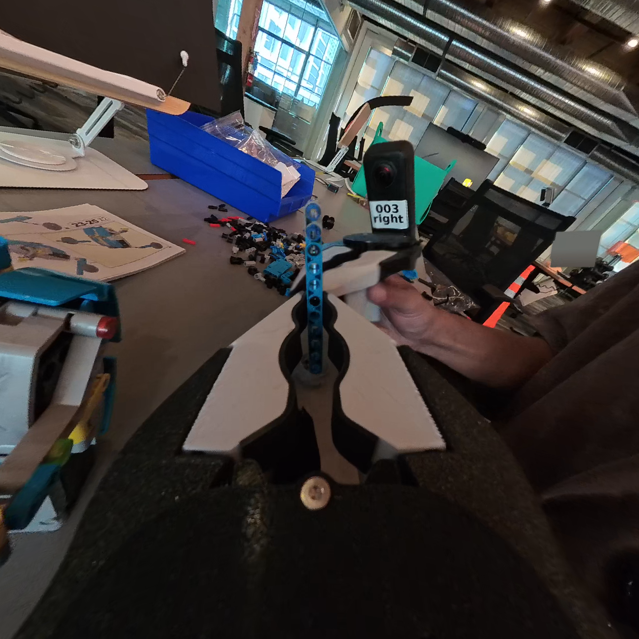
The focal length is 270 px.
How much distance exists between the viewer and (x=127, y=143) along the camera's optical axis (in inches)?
22.39

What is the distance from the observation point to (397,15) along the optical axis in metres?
4.193

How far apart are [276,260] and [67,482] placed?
35.0 cm

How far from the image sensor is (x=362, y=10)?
4.461 meters

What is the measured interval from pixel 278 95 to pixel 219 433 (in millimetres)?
6472

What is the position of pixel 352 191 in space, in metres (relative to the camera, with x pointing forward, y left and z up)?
(1.344, -0.168, 0.640)

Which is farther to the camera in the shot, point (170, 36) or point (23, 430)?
point (170, 36)

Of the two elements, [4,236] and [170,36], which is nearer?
[4,236]

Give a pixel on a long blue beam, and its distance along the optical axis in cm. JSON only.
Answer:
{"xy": [314, 273], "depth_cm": 12.2}

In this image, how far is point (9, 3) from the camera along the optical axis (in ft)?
0.783

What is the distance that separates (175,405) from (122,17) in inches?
19.01

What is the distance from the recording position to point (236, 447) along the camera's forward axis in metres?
0.063

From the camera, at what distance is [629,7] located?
221.8cm

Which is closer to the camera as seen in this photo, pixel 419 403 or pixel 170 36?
pixel 419 403

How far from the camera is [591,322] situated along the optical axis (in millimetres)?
303

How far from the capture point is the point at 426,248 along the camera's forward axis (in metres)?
1.444

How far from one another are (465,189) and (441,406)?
3.612m

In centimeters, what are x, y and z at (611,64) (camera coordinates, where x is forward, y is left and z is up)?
(342.6, -373.7, 326.5)
